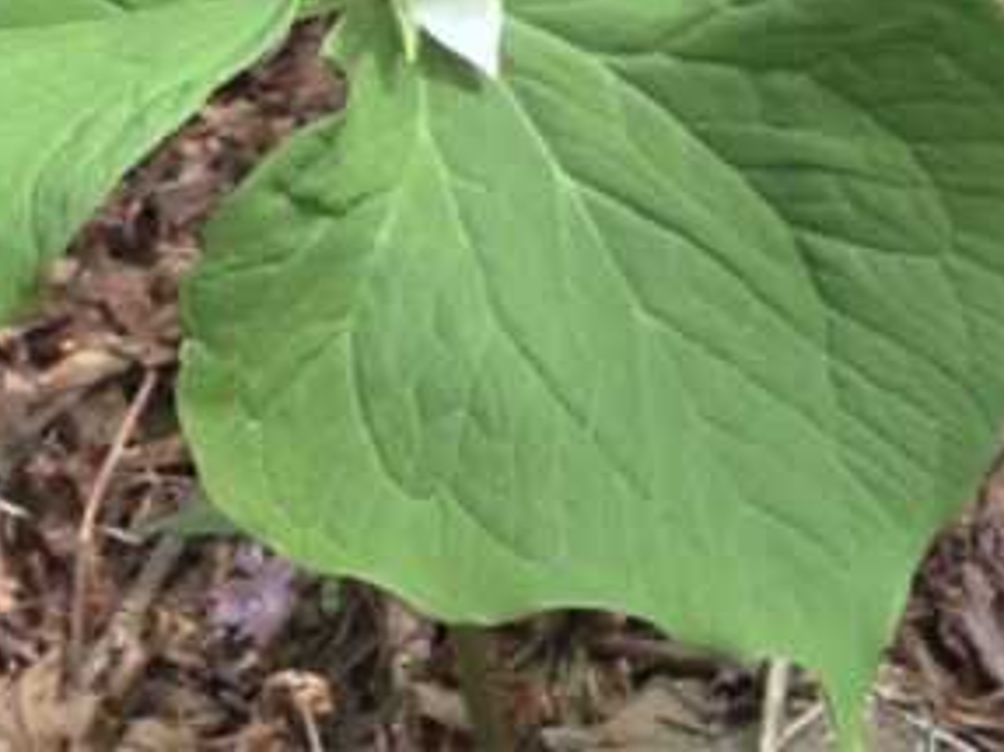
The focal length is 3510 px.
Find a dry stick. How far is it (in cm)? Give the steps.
Position in the image: (92, 519)
Endpoints: (68, 669), (148, 369)
Apparent size = √((148 − 68)² + (669 − 369)²) = 310 px
True size ≈ 7.6 cm
Depth = focal length × true size / apparent size = 3510 × 7.6 / 310 = 86.1 cm
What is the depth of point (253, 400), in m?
0.672
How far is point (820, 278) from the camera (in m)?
0.661
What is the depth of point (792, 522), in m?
0.652
